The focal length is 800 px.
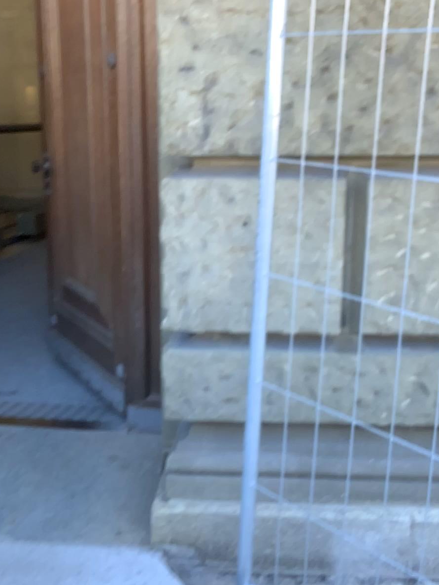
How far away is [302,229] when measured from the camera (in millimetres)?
2254

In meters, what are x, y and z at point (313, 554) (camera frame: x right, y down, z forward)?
(0.28, 0.79, 2.43)

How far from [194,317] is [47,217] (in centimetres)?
192

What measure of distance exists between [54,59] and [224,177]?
73.6 inches

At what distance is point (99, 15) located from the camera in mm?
3107

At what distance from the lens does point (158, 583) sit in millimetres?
2267

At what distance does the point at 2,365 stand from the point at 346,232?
8.25 feet

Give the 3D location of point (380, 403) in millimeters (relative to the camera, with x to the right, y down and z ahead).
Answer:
(471, 324, 2356)

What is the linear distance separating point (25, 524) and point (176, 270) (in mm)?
979

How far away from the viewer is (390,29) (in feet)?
6.70

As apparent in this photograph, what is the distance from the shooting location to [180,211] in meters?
2.24

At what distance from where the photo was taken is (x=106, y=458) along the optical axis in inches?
117

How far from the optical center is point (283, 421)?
96.3 inches

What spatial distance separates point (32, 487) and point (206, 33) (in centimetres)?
164

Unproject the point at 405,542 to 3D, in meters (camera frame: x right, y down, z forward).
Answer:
(0.52, 0.70, 2.27)

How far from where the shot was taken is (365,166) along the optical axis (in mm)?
2179

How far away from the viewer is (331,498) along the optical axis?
7.91 feet

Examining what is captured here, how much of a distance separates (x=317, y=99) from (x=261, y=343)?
0.69 metres
